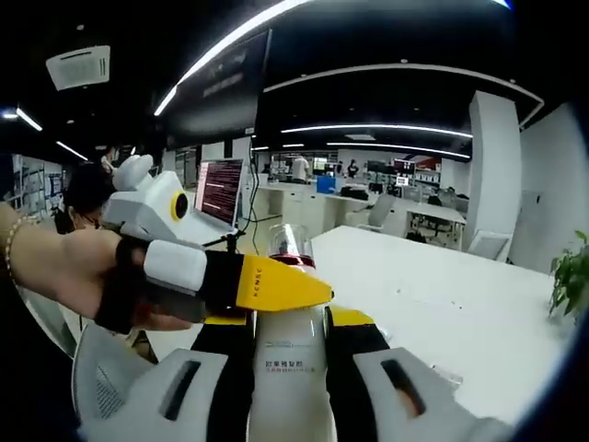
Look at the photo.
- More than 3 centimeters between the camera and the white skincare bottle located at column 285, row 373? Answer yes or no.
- yes
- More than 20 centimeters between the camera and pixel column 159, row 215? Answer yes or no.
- no
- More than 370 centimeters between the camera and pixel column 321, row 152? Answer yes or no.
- yes
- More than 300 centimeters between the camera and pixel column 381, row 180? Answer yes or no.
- yes
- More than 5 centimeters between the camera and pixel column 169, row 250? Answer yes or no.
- yes
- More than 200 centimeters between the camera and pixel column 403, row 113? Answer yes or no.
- yes
